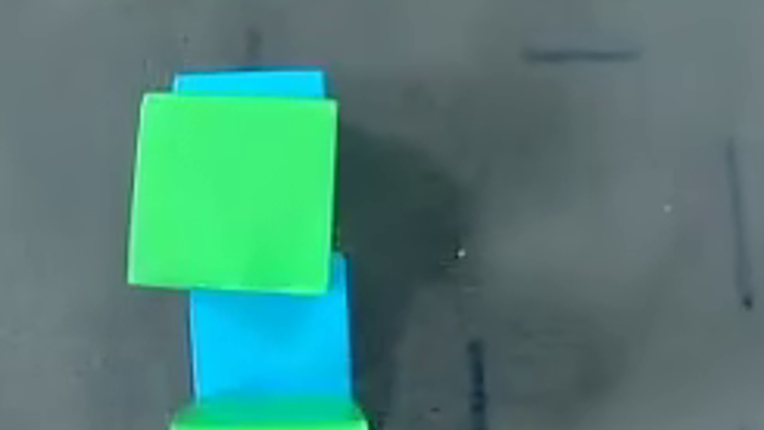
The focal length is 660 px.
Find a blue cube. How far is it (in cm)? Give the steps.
Pixel: (260, 344)
Endpoints: (191, 328), (347, 328)
Size in pixels = 347 - 191 = 156 px
Real size ≈ 3.0 cm
Depth = focal length · real size / size in pixels = 660 · 3.0 / 156 = 12.7 cm
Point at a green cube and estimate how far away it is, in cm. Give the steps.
Pixel: (232, 179)
Endpoints: (135, 188), (331, 198)
Size in pixels = √((331 - 135)² + (198 - 188)²) = 196 px
Real size ≈ 2.9 cm
Depth = focal length · real size / size in pixels = 660 · 2.9 / 196 = 9.8 cm
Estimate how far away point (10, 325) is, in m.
0.154
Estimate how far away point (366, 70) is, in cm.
15.7
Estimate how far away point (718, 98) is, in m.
0.156
